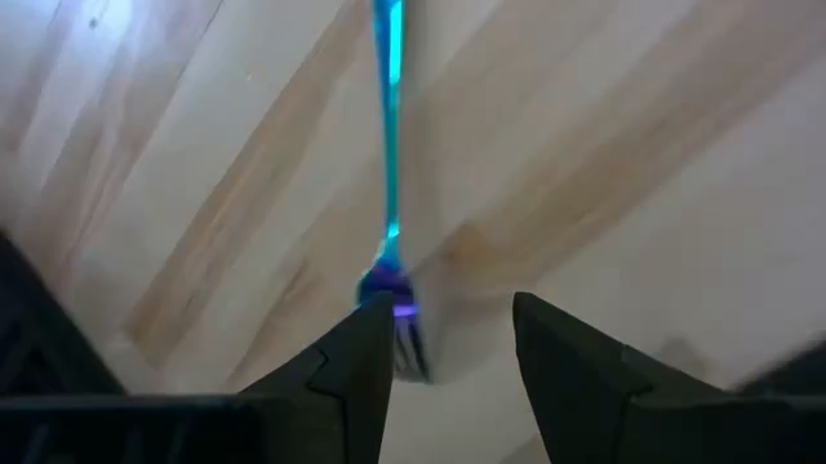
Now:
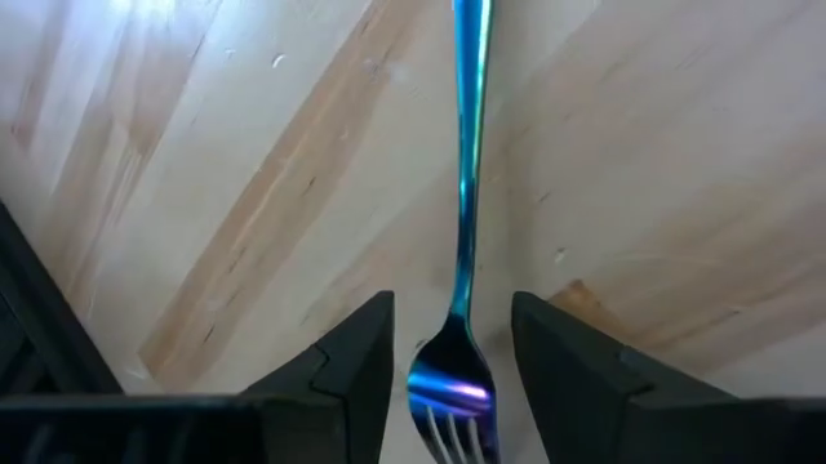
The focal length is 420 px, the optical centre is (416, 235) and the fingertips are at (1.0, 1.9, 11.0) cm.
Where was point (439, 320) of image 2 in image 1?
[374, 260]
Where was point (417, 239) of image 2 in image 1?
[355, 205]
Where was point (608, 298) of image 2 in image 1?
[485, 231]
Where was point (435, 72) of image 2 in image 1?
[366, 83]
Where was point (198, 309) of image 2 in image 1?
[179, 281]
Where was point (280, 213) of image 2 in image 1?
[250, 195]
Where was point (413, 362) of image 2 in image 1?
[356, 293]
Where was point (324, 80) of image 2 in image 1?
[285, 92]
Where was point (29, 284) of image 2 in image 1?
[14, 271]
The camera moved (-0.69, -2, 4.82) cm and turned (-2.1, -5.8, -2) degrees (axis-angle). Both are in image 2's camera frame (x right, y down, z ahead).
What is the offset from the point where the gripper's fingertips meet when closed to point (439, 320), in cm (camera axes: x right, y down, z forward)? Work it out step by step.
In image 1: (374, 260)
Lens distortion: small
Corrected for the turn = (374, 260) rotated by (2.1, 5.8, 2) degrees = (416, 244)
Shift in y = 244 - 320 = -76 px
Pixels from centre = 244 - 235 = 9 px
Depth = (focal length * move down - pixels from centre * move ahead) / shift = (420 * (-2) - 9 * 4.82) / (-76) = (-840 - 43.38) / (-76) = -883.38 / (-76) = 11.6 cm
Right of the camera = (x - centre x) * depth / focal length = (439 - 416) * 11.6 / 420 = 0.6 cm
Down from the camera = (y - centre y) * depth / focal length = (320 - 235) * 11.6 / 420 = 2.3 cm
Offset = (right, down, depth) - fingertips = (0.6, 2.3, 11.6) - (1.0, 1.9, 11.0) = (-0.4, 0.4, 0.6) cm
Between the fingers? yes
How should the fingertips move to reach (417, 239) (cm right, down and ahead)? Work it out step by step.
In image 1: (355, 205)
Lens distortion: small
Corrected for the turn = (355, 205) rotated by (2.1, 5.8, 2) degrees = (399, 188)
Shift in y = 188 - 239 = -51 px
Pixels from centre = 188 - 235 = -47 px
Depth = (focal length * move down - pixels from centre * move ahead) / shift = (420 * (-2) - (-47) * 4.82) / (-51) = (-840 - (-226.54)) / (-51) = -613.46 / (-51) = 12.0 cm
Right of the camera = (x - centre x) * depth / focal length = (417 - 416) * 12.0 / 420 = 0.0 cm
Down from the camera = (y - centre y) * depth / focal length = (239 - 235) * 12.0 / 420 = 0.1 cm
Offset = (right, down, depth) - fingertips = (0.0, 0.1, 12.0) - (1.0, 1.9, 11.0) = (-1.0, -1.8, 1.0) cm
Between the fingers? no
